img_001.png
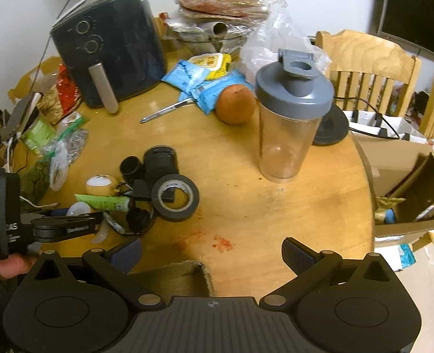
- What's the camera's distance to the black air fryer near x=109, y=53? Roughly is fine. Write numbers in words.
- thirty-nine centimetres
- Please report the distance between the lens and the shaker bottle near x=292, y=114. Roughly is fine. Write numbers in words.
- twenty centimetres
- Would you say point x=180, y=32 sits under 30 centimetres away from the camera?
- no
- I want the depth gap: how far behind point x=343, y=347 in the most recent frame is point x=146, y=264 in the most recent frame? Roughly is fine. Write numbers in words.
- twenty-six centimetres
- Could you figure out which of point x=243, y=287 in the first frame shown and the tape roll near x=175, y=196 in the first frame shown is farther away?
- the tape roll near x=175, y=196 in the first frame shown
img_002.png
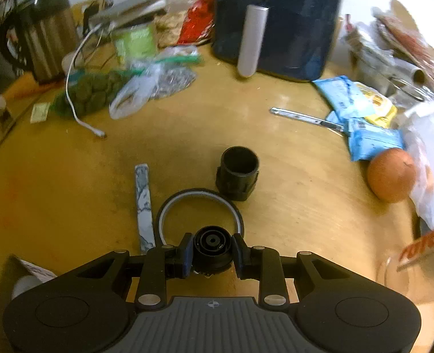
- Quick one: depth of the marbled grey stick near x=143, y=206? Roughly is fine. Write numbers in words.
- twenty-two centimetres
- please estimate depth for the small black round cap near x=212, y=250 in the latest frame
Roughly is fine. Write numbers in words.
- twelve centimetres
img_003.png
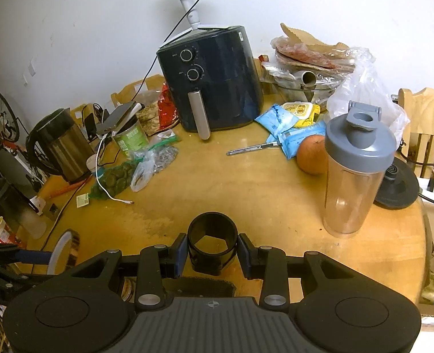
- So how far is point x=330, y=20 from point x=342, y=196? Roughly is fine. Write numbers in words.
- seventy-four centimetres
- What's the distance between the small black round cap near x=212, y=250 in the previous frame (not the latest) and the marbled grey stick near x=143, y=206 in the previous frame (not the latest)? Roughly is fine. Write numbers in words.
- twelve centimetres
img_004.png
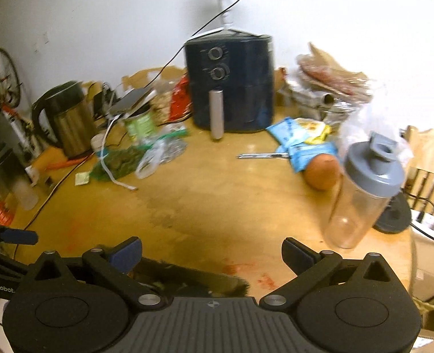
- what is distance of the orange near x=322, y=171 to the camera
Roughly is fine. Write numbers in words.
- forty centimetres
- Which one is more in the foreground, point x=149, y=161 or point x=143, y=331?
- point x=143, y=331
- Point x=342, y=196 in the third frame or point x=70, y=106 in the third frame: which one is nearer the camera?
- point x=342, y=196 in the third frame
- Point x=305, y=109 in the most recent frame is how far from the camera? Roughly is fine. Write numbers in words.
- fifty-six centimetres
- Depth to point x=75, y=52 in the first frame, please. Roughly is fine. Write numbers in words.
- thirty-six centimetres
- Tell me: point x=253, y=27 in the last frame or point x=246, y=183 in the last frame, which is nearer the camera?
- point x=246, y=183 in the last frame
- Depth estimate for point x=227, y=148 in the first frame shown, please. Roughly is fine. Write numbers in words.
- thirty-nine centimetres
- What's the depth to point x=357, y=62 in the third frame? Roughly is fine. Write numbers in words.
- thirty-eight centimetres
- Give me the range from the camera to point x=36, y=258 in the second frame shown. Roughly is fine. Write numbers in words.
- eighteen centimetres
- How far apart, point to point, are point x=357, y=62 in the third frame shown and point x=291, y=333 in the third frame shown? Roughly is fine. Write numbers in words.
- fifty-seven centimetres
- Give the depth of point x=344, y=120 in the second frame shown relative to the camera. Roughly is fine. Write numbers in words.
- thirty-one centimetres
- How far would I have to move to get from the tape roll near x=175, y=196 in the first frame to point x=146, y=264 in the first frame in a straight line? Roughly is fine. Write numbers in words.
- twelve centimetres
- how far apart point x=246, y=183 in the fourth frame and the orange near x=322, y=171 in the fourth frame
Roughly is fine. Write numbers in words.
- seventeen centimetres
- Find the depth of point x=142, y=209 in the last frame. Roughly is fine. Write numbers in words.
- forty-four centimetres
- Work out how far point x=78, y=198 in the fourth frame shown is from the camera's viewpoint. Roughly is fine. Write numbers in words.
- forty-eight centimetres
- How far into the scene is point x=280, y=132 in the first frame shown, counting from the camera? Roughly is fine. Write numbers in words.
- twenty-five centimetres
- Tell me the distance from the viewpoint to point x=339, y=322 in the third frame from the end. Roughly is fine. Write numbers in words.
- four centimetres
